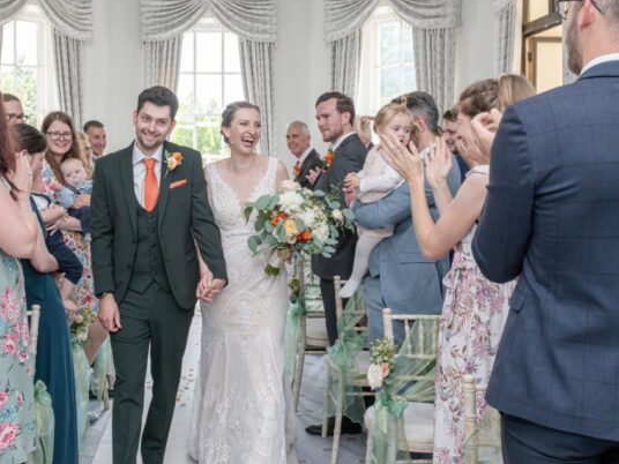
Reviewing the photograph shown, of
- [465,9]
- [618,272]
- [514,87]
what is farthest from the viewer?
[465,9]

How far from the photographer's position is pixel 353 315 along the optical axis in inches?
173

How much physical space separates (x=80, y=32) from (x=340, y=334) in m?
6.23

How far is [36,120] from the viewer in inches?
359

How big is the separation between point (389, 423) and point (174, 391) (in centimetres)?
101

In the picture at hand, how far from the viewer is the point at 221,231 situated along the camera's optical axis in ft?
12.3

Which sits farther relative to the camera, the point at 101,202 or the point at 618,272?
the point at 101,202

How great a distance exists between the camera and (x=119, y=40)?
956 centimetres

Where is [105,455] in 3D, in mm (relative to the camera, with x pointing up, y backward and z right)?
(-1232, -4336, -1127)

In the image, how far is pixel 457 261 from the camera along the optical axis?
298 cm

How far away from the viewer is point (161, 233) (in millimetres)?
3420

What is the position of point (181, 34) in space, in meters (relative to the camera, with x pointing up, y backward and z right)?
(2.46, -9.56, -1.58)

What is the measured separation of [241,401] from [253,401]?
63 mm

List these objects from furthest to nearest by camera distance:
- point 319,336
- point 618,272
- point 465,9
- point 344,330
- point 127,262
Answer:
point 465,9, point 319,336, point 344,330, point 127,262, point 618,272

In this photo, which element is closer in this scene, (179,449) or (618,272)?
(618,272)

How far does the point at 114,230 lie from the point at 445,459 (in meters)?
1.64

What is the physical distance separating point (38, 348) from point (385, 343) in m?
1.50

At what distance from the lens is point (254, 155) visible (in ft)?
12.8

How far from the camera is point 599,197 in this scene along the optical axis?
157 centimetres

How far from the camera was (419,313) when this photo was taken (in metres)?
3.89

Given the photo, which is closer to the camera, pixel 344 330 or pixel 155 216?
pixel 155 216

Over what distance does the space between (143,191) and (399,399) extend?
1.39 m

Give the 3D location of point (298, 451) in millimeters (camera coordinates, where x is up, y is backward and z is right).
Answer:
(-1222, -4518, -73)
